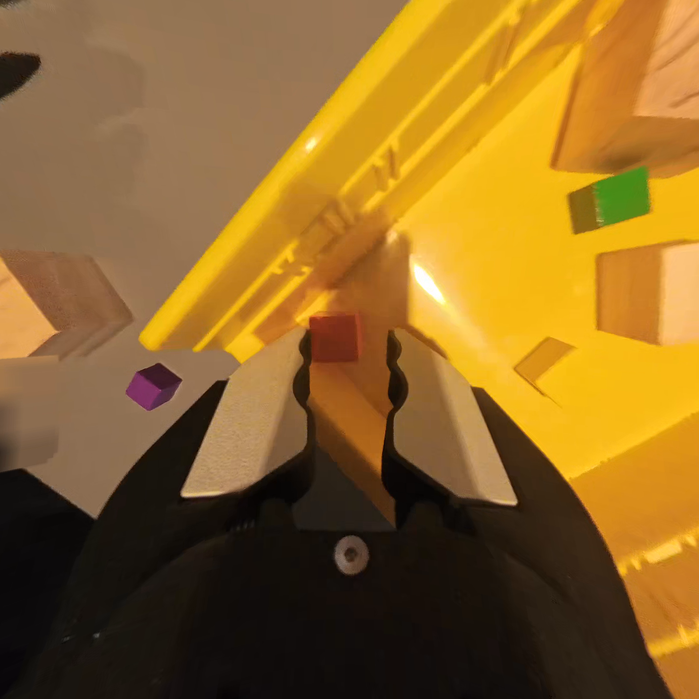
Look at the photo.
* **measured depth of the red cube at 335,338:** 0.15 m
* **distance from camera to the surface at 85,193:** 0.19 m
* **depth at the yellow bin at 492,264:** 0.16 m
